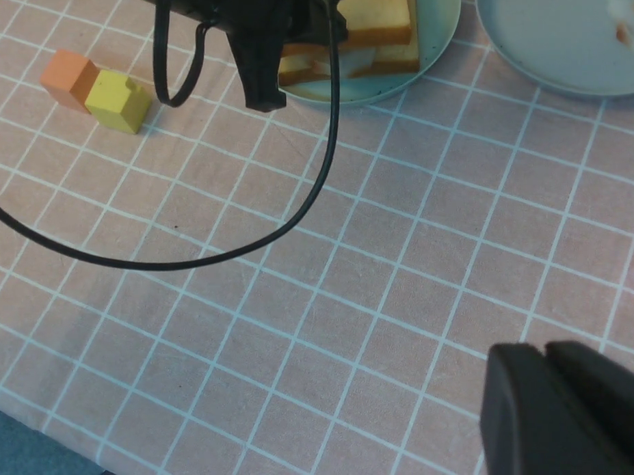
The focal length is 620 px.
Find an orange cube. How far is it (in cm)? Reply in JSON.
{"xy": [67, 79], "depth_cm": 52.4}
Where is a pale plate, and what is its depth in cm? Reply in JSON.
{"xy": [431, 38], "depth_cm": 51.2}
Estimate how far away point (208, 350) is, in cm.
45.7
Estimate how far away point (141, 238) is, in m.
0.499
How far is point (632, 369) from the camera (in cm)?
40.3
